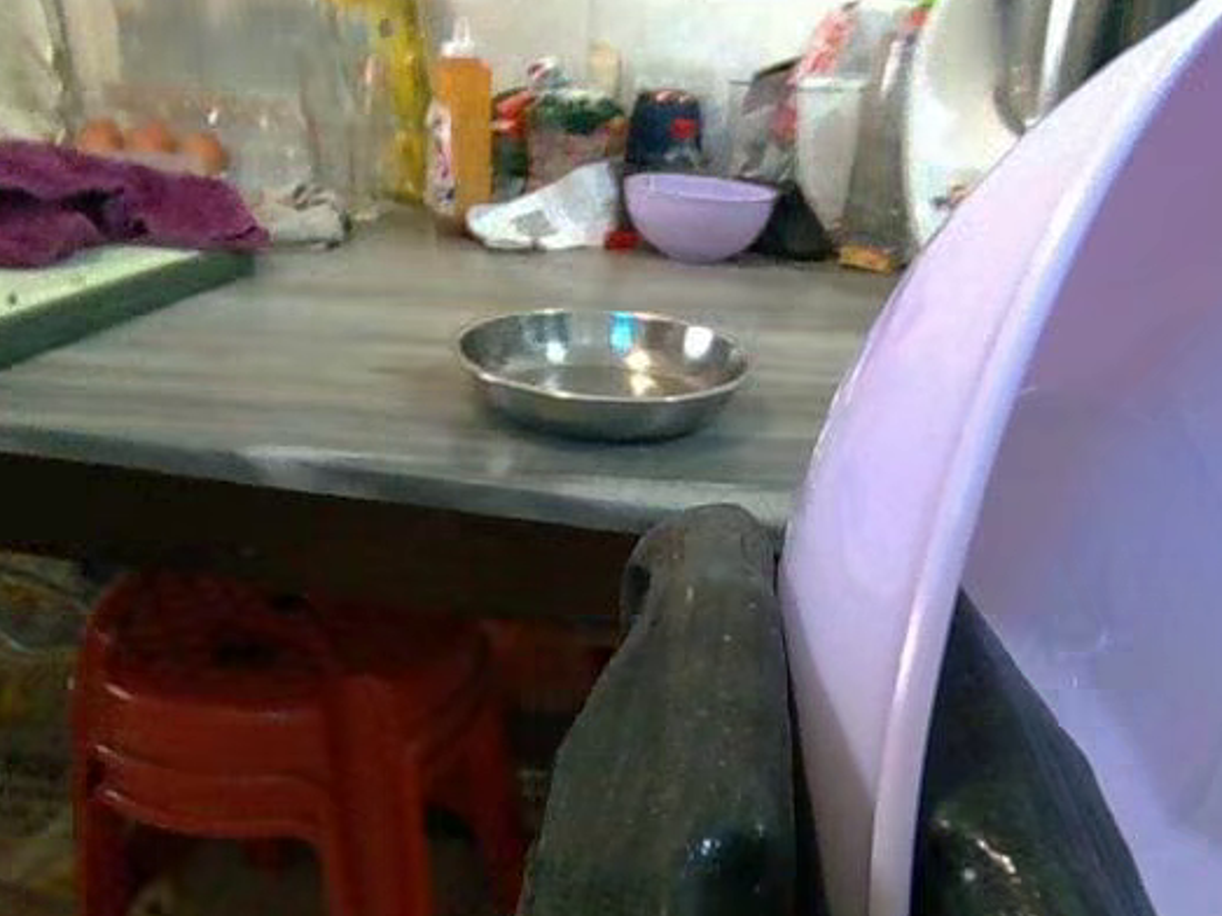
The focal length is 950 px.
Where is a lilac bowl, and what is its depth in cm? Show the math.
Position in the image: (697, 220)
Edges: (630, 209), (762, 228)
Span in the image = √((762 − 630)² + (228 − 209)²) = 133 px
Physical span ≈ 12.3 cm
Distance = focal length × physical span ÷ span in the image = 950 × 12.3 ÷ 133 = 87.9 cm
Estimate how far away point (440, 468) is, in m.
0.426
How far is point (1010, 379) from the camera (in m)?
0.057
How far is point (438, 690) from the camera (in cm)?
76.3
